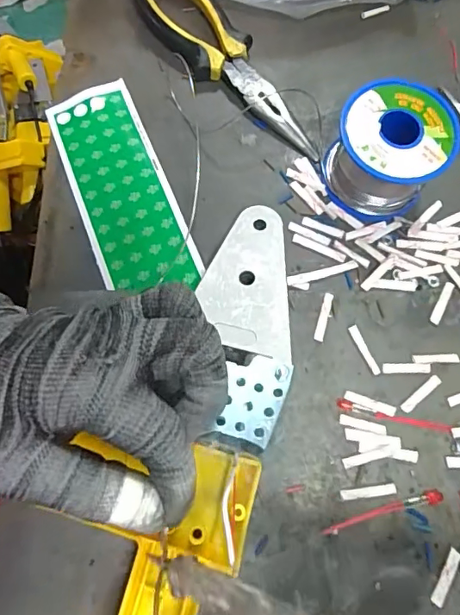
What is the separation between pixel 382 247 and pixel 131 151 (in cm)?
17.9

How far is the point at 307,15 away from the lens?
0.34m

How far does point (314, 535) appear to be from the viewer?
28.5cm

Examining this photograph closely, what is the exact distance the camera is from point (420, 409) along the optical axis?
0.978ft

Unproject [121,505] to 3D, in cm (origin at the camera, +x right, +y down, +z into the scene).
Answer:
(-4.3, 7.2, 21.8)

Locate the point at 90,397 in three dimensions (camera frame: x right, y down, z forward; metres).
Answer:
(-0.053, 0.029, 0.200)

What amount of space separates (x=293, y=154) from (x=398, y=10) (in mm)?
152

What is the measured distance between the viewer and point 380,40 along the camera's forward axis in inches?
13.43

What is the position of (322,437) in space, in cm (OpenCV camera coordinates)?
(5.1, 6.4, 29.5)

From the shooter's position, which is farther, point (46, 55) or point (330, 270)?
point (46, 55)

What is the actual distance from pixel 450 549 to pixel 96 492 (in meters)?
0.19

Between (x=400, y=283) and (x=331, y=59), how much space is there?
17.2 cm

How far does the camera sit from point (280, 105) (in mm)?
325

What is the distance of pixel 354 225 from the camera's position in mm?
315

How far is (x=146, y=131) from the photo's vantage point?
0.33 meters

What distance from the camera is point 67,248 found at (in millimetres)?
315

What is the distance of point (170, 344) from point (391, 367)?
0.15 metres

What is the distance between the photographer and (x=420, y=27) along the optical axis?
34.4 centimetres

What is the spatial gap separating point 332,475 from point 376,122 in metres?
0.19
